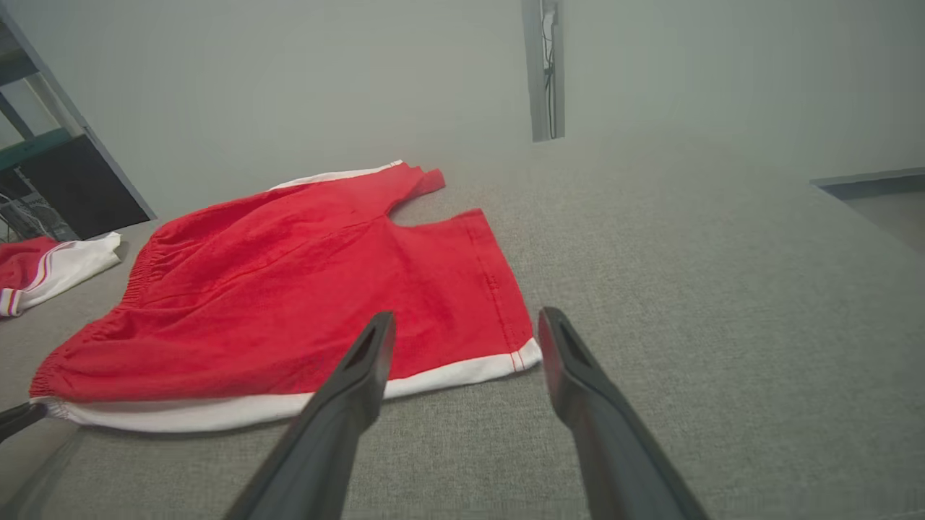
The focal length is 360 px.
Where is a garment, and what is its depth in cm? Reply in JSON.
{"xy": [268, 273], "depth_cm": 27.0}
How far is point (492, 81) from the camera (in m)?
0.674
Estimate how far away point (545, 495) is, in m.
0.151
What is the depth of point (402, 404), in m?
0.191
